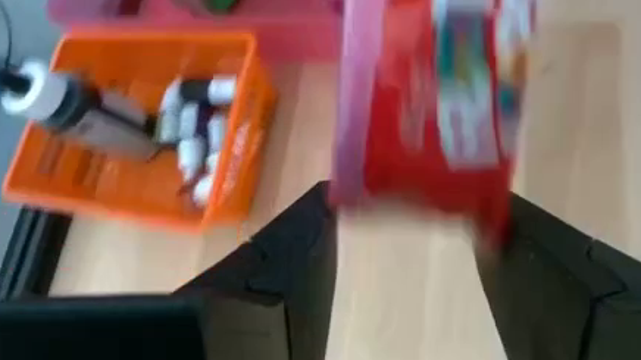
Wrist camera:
Which vertical edge of the frame is the closest one to the orange tray located at (68, 180), right or left? Answer: left
To hide the part of the orange tray located at (68, 180), which half of the photo should you cover, the left or right? Answer: left
Suppose the picture is rotated 180 degrees. Which side of the gripper would the white cap located at (36, 106) then be on, left or right? Answer: right
Which way should the gripper drift, left or right, to steer clear of the white cap located at (36, 106)? Answer: right
